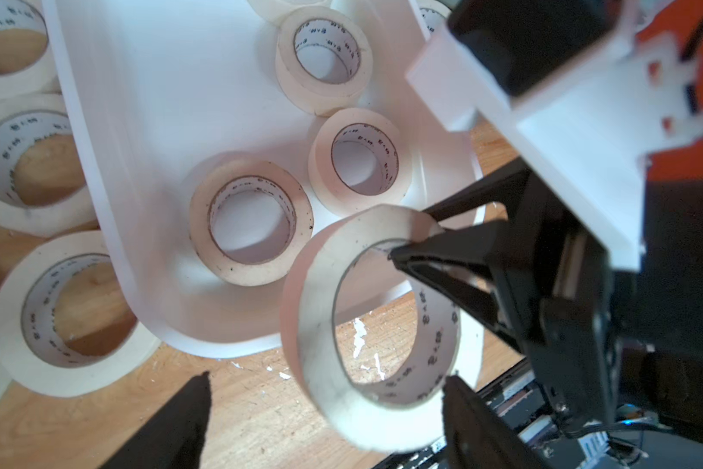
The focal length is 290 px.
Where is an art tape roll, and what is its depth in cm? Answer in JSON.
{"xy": [315, 26], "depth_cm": 34.4}
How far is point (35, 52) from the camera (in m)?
0.29
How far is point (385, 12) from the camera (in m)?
0.35
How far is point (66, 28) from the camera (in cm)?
21.7
